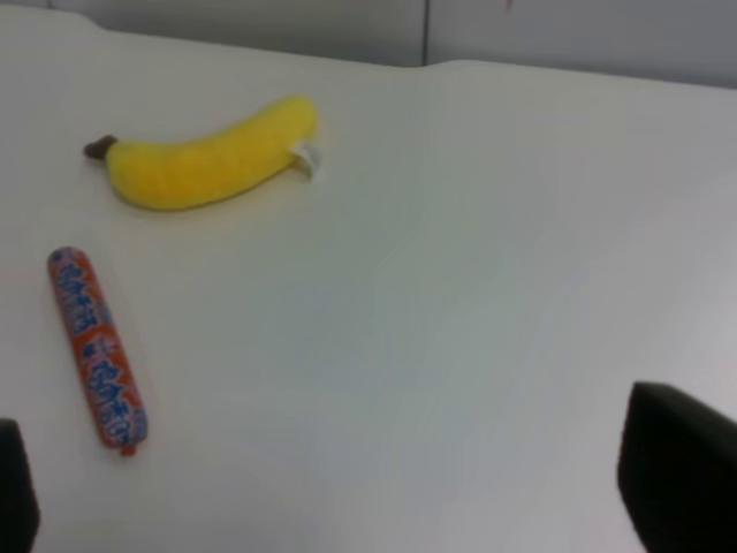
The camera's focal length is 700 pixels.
What's the distance to the stick from the camera position? No need to be exact.
Answer:
44 cm
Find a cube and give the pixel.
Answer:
can't see any cube
Where in the image can you see a banana?
Answer:
(202, 159)
